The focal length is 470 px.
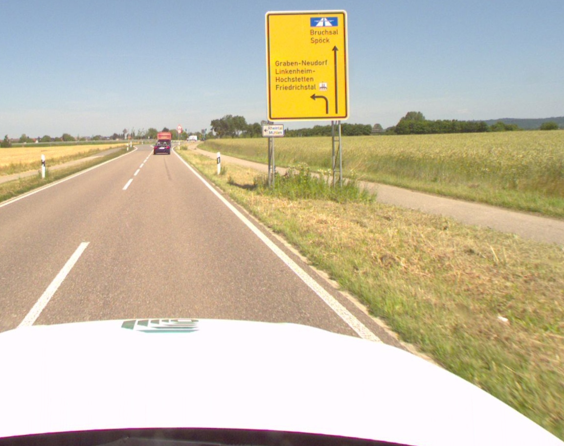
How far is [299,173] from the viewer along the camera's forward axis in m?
25.1

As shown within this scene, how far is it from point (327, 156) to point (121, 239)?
25.2m

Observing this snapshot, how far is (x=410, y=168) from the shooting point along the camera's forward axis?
21712mm

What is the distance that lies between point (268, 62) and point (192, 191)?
431 centimetres

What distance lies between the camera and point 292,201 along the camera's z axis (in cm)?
1205

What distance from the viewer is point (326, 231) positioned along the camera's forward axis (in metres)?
8.10

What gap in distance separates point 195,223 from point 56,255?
122 inches

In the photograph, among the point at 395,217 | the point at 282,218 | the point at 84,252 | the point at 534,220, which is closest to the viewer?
the point at 84,252

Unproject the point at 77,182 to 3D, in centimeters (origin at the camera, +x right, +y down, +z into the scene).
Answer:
(-781, -138, 1702)

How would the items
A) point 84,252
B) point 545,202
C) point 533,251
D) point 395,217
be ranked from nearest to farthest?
point 84,252 → point 533,251 → point 395,217 → point 545,202

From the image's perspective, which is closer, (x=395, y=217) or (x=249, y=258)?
(x=249, y=258)

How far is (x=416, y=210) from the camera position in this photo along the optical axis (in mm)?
11893

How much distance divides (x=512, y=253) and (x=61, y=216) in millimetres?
7660

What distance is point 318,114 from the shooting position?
44.8 ft

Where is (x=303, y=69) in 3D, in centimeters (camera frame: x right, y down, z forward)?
(57, -419, 1332)

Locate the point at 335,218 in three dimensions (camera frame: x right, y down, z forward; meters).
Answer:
(0.93, -0.13, 9.94)

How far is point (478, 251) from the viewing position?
25.7 ft

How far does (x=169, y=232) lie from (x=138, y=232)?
0.53m

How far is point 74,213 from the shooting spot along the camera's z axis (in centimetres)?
961

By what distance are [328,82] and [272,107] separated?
1692 mm

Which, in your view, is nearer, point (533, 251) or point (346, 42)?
point (533, 251)

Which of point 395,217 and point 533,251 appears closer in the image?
point 533,251

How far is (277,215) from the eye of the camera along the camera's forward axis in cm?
942
